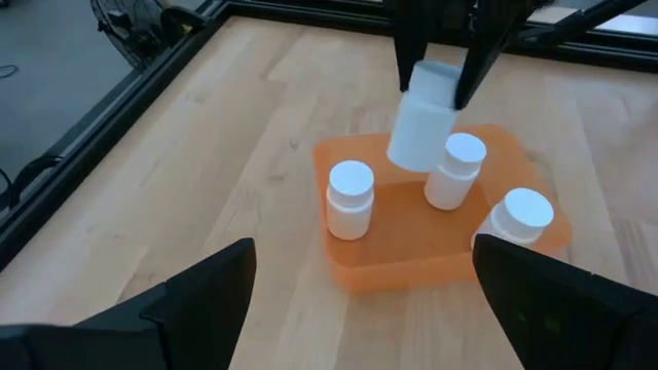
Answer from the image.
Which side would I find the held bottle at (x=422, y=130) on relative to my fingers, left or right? Right, I think.
